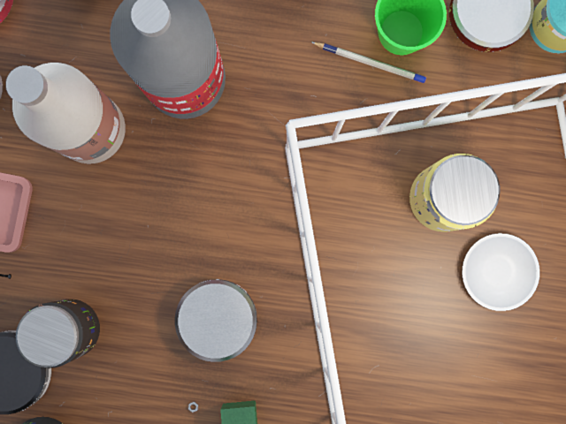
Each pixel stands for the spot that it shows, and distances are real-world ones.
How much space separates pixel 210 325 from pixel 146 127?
224 millimetres

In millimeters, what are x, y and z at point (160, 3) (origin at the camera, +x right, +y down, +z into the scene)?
(-97, -165, 880)

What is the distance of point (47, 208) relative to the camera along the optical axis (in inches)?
46.64

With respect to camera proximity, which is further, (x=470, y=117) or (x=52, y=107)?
(x=470, y=117)

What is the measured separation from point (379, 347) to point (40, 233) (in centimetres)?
38.2

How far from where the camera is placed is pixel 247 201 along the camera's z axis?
118.5 cm

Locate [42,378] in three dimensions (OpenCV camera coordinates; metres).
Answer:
(-0.248, 0.172, 1.143)

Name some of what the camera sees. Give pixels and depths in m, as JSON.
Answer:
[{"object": "pencil", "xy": [371, 62], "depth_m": 1.185}, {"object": "cup", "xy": [409, 24], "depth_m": 1.189}]

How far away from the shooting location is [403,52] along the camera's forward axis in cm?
115.0

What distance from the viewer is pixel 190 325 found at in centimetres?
114.5

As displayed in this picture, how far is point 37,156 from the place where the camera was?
3.894 feet

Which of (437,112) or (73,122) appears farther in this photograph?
(437,112)

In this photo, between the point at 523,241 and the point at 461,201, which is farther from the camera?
the point at 523,241

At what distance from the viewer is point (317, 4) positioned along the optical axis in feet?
3.918

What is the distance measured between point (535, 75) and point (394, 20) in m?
0.162

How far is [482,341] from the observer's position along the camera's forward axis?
1179 mm

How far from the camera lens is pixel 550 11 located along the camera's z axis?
1.102 m

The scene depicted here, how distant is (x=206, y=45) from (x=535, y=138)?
0.416m
